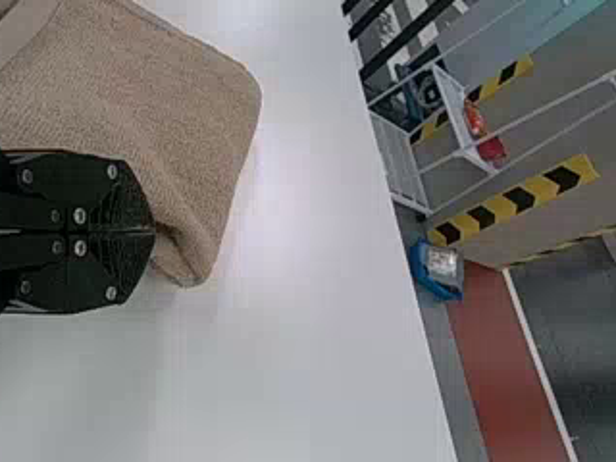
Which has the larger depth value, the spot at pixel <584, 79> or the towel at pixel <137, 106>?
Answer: spot at pixel <584, 79>
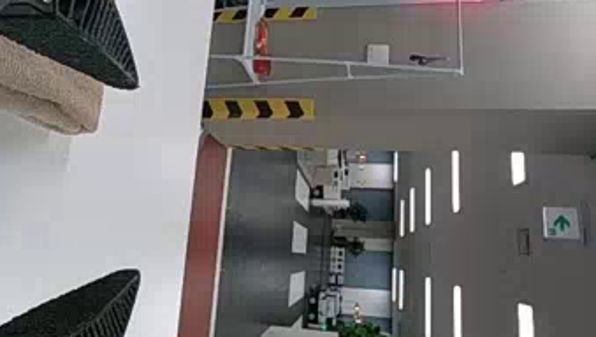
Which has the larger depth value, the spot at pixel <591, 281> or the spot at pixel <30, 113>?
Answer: spot at pixel <591, 281>
